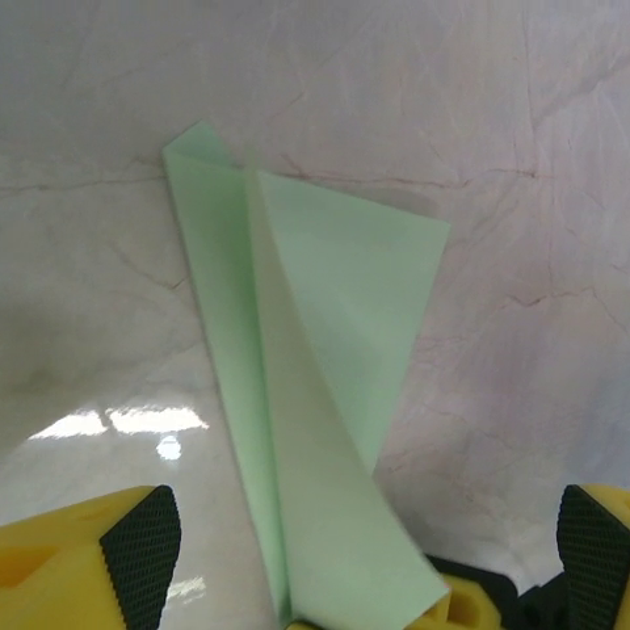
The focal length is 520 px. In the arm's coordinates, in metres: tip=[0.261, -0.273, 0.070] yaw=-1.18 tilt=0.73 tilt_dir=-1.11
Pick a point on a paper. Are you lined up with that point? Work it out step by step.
Paper: at (313, 302)
Where the gripper would land if it went straight down: (226, 397)
Error right in the image ≈ 0.027 m
Error up in the image ≈ 0.019 m
Image right, in the arm's axes = (cos(yaw), sin(yaw)) = (cos(-1.18), sin(-1.18)) = (0.381, -0.925)
Image up, in the arm's axes = (-sin(yaw), cos(yaw)) = (0.925, 0.381)
Move = error right · image right + error up · image up = 0.027 · (0.381, -0.925) + 0.019 · (0.925, 0.381) = (0.028, -0.018) m
New position = tip + move = (0.261, -0.273) + (0.028, -0.018) = (0.289, -0.291) m
Distance to move = √(0.028² + (-0.018)²) = 0.033 m
Lined up (within 0.02 m)? 0.033 ≥ 0.02, so no
